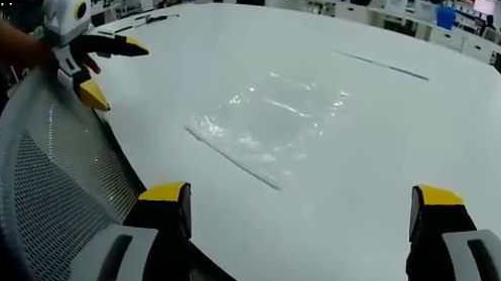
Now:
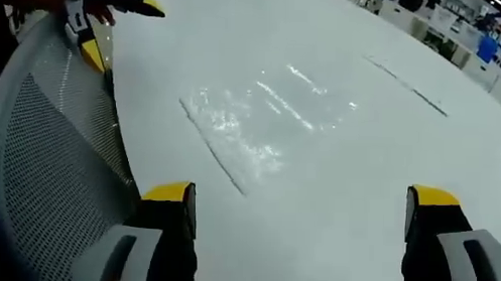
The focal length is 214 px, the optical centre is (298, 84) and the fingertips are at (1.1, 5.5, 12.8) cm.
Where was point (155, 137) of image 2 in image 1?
[171, 164]
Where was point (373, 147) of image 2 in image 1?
[375, 121]
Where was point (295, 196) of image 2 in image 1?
[325, 179]
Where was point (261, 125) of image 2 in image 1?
[268, 128]
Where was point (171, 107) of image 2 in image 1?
[178, 135]
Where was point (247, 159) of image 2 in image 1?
[267, 159]
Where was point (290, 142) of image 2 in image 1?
[300, 135]
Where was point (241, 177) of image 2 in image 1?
[268, 176]
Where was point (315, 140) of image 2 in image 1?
[321, 128]
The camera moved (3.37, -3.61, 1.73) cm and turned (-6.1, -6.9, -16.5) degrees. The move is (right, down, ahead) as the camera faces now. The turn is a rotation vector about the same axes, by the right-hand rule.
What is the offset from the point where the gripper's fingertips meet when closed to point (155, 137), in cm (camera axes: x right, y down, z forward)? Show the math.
Same point in image 1: (171, 164)
Lens distortion: too large to triangulate
Depth by eye ~ 21.7 cm
Right of the camera ~ -17.8 cm
Down from the camera ~ 6.5 cm
From the fingertips = (right, down, depth) - fingertips = (-17.8, 6.5, 21.7) - (1.1, 5.5, 12.8) = (-18.9, 1.0, 8.9) cm
Would the fingertips close on that exact spot? no
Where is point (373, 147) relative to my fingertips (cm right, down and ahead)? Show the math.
Same point in image 1: (375, 121)
Lens distortion: too large to triangulate
Depth by eye ~ 30.9 cm
Right of the camera ~ 11.7 cm
Down from the camera ~ 9.8 cm
From the fingertips = (right, down, depth) - fingertips = (11.7, 9.8, 30.9) - (1.1, 5.5, 12.8) = (10.6, 4.3, 18.1) cm
Would the fingertips close on that exact spot? no
